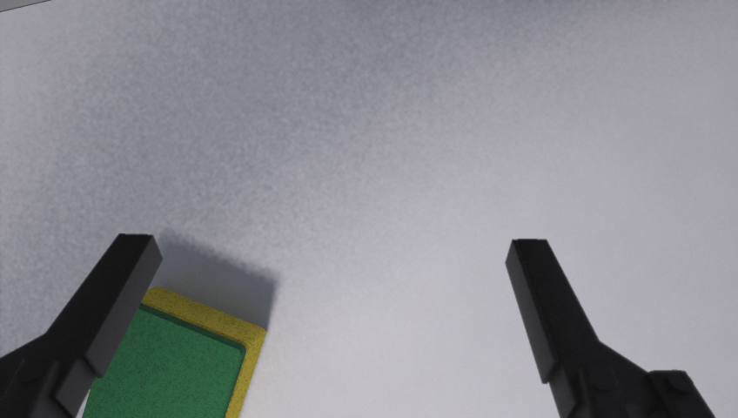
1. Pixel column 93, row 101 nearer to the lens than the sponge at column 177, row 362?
no
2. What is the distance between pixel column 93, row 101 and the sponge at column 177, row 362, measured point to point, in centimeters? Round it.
approx. 16 cm
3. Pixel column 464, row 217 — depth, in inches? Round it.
approx. 9 in
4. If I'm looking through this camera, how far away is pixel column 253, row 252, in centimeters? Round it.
approx. 26 cm
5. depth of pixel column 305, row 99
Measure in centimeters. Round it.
approx. 25 cm
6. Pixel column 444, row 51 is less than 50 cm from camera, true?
yes
